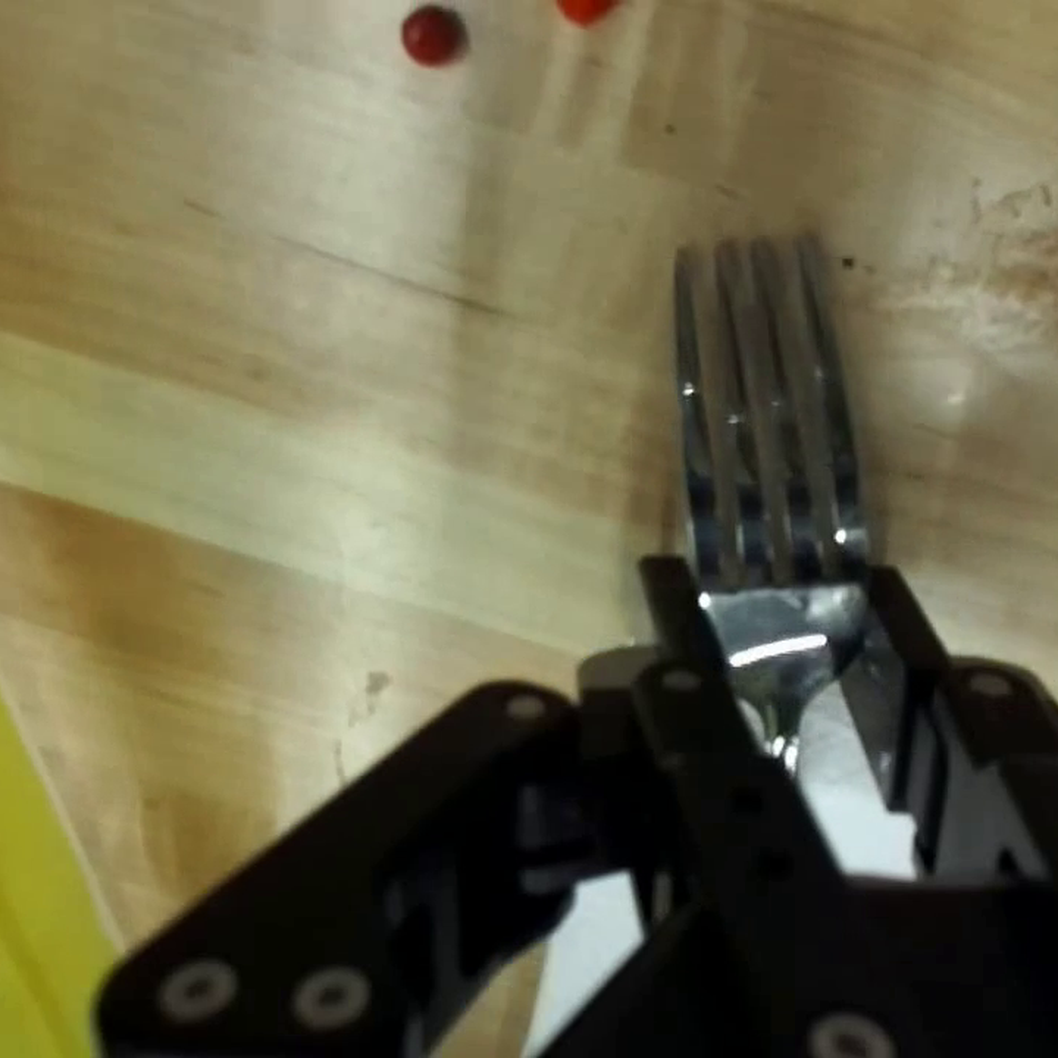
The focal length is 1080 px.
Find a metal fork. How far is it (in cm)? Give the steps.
Location: (769, 457)
Endpoints: (688, 511), (858, 498)
Size in the image = sqrt((858 - 688)^2 + (511 - 498)^2) = 170 px
True size: about 2.5 cm
Depth = focal length * true size / size in the image = 1080 * 2.5 / 170 = 15.9 cm
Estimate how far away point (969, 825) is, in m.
0.120
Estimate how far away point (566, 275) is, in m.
0.165
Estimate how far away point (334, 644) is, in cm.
19.3
